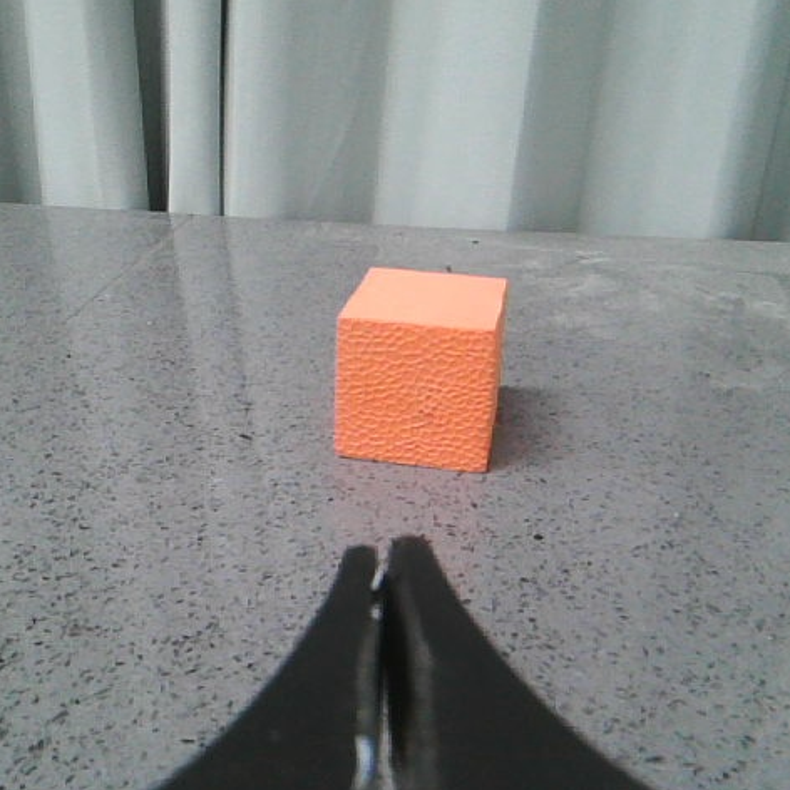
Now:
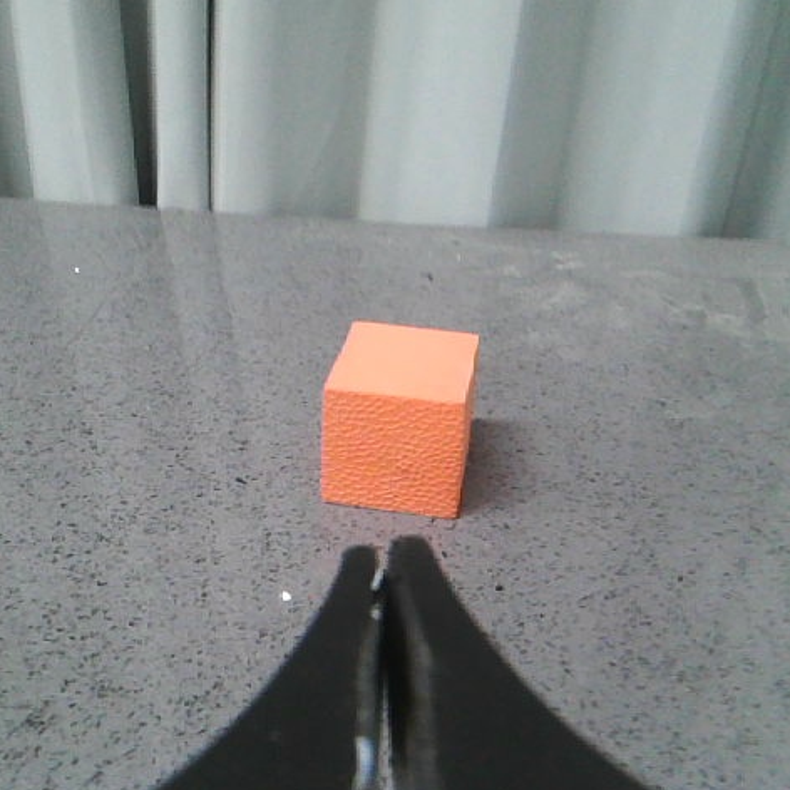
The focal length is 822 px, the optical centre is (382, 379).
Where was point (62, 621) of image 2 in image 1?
[36, 562]
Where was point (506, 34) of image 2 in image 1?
[525, 29]
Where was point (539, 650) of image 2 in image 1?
[589, 596]
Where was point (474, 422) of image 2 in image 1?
[501, 385]
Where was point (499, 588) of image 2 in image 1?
[538, 537]
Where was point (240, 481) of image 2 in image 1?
[244, 437]
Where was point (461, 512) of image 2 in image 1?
[491, 466]
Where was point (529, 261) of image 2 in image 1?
[553, 258]
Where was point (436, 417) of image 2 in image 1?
[462, 348]
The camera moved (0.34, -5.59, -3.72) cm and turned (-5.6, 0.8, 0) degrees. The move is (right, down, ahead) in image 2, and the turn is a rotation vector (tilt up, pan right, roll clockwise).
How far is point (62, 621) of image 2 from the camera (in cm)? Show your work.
Match in image 1: (36, 562)
Lens distortion: small
With the camera's turn undone = (36, 562) rotated by (5.6, -0.8, 0) degrees = (28, 480)
Disparity in y = 480 - 621 = -141 px
Pixels from centre = 480 - 379 = 101 px
Depth = (focal length × move down - pixels from centre × move ahead) / disparity = (822 × (-5.59) - 101 × (-3.72)) / (-141) = (-4594.98 - (-375.72)) / (-141) = -4219.26 / (-141) = 29.9 cm
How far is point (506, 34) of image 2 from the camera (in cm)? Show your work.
Match in image 1: (525, 29)
Lens distortion: small
With the camera's turn undone = (525, 29) rotated by (5.6, -0.8, 0) degrees = (520, -69)
Disparity in y = -69 - 34 = -103 px
Pixels from centre = -69 - 379 = -448 px
Depth = (focal length × move down - pixels from centre × move ahead) / disparity = (822 × (-5.59) - (-448) × (-3.72)) / (-103) = (-4594.98 - 1666.56) / (-103) = -6261.54 / (-103) = 60.8 cm
